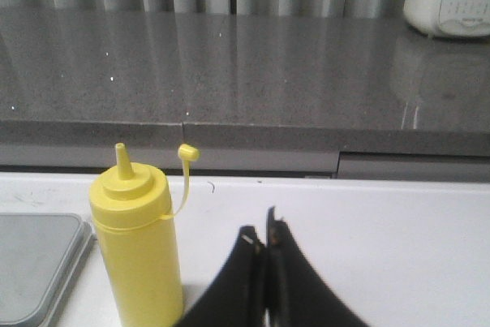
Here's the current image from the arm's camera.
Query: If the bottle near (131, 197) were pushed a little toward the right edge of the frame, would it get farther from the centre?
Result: no
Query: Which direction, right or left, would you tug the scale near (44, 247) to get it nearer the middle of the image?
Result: right
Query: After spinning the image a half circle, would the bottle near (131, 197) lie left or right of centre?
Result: right
